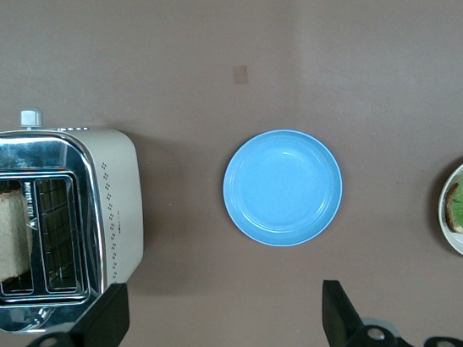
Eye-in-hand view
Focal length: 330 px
[request] To centre the toaster by extending the frame, which side should I extend, right or left?
(A) right
(B) left
[reply] B
[request] If the toaster slid sideways at a constant speed, which way, left or right, would get it out of the photo sooner?
(A) left
(B) right
[reply] A
